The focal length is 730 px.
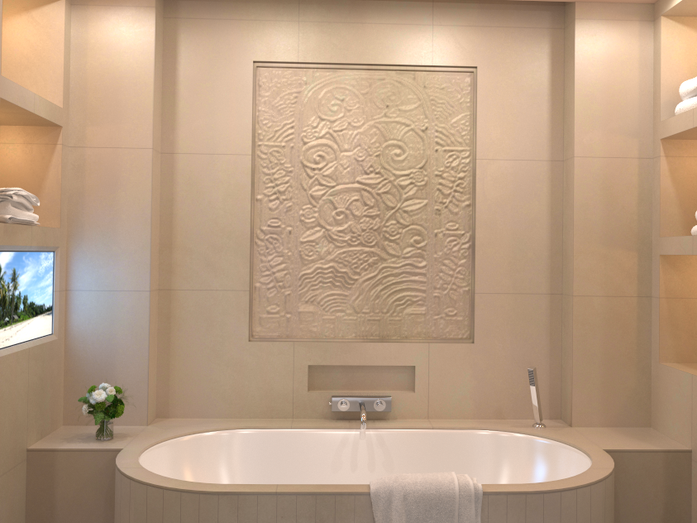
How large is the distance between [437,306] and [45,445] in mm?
1800

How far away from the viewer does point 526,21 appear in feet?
11.4

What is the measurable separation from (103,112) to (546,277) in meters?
2.19

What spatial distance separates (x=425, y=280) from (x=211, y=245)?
3.38 ft

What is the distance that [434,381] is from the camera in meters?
3.49

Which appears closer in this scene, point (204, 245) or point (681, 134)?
point (681, 134)

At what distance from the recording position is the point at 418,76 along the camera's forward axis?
3.50 m

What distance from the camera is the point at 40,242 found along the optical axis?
3.00m

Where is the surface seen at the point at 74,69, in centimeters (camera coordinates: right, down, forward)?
(-123, -86, 329)

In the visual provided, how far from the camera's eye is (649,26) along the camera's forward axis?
11.0 ft

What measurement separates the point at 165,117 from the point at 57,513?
1.76 m

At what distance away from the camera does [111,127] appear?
3.30 metres

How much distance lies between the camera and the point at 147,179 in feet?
10.8

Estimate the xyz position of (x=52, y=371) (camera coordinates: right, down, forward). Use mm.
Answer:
(-1262, 470, 3171)

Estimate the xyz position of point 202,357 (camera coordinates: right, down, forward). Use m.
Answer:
(-0.68, 0.45, 3.47)

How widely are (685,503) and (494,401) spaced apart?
35.7 inches

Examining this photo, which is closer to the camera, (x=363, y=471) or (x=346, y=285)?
(x=363, y=471)

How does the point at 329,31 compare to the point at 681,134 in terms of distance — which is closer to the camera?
the point at 681,134

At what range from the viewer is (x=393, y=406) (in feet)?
11.5

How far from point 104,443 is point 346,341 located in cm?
115

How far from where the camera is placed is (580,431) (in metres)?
3.28
